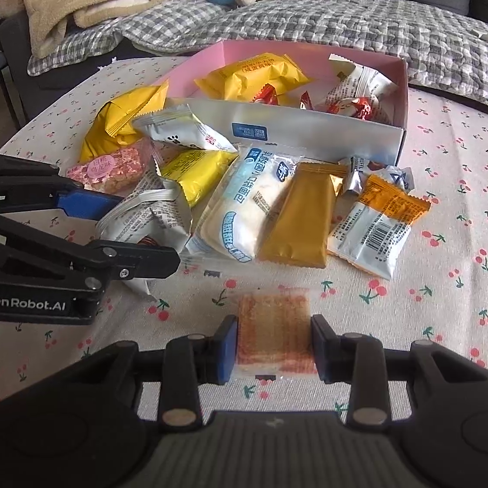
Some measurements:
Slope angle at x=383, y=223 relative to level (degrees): 3°
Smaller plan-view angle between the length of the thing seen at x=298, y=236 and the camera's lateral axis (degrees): 69°
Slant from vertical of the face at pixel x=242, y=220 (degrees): 43°
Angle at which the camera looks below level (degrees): 50°
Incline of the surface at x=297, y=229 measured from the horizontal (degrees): 1°
